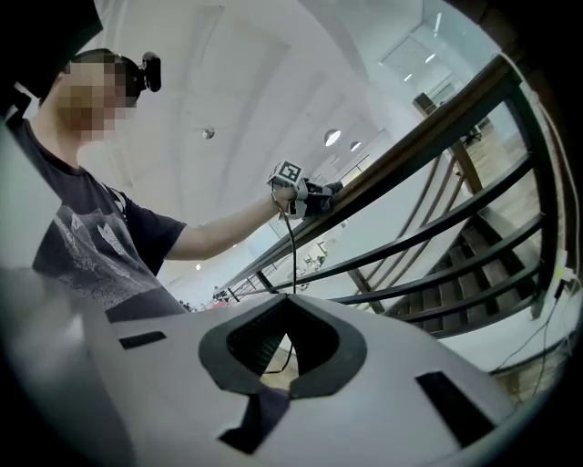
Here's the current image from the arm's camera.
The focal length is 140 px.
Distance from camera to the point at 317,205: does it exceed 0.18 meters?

Yes.

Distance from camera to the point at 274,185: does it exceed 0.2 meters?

Yes.

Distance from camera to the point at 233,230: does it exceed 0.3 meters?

Yes.

